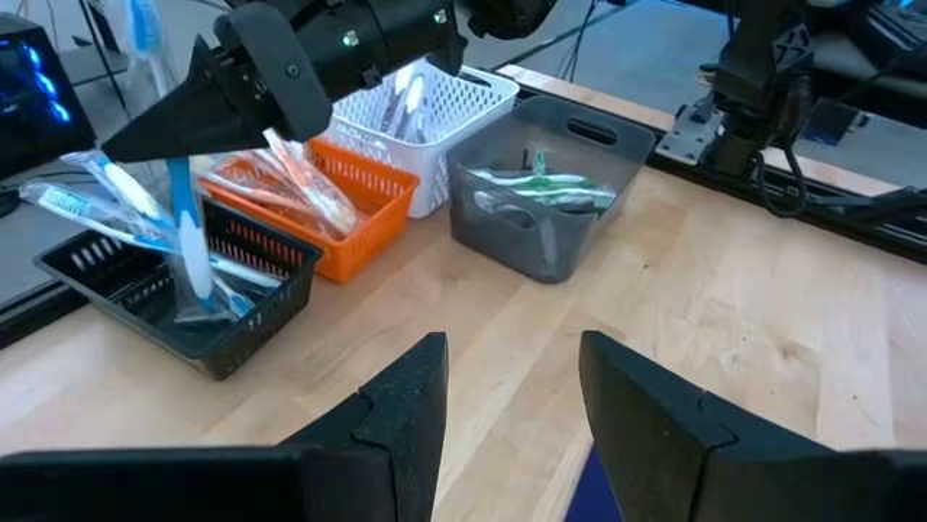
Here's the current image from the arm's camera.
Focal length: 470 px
Which direction and how far sideways to align the fingertips with the orange bin located at (297, 183), in centimetres? Reply in plain English.
Answer: Maybe 15.5 cm left.
What is the remaining forward travel for the fingers to reach the orange bin located at (297, 183), in centimetres? Reply in plain English.
Answer: Estimated 29.9 cm.
